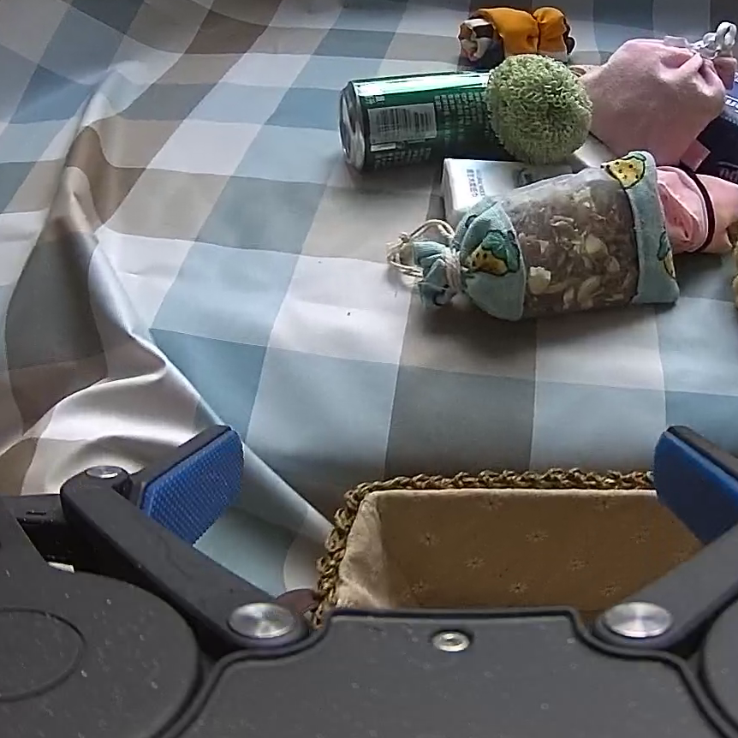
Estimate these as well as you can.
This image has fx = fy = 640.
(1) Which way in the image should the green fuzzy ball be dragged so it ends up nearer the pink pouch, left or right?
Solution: right
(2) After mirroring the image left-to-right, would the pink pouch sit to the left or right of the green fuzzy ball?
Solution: left
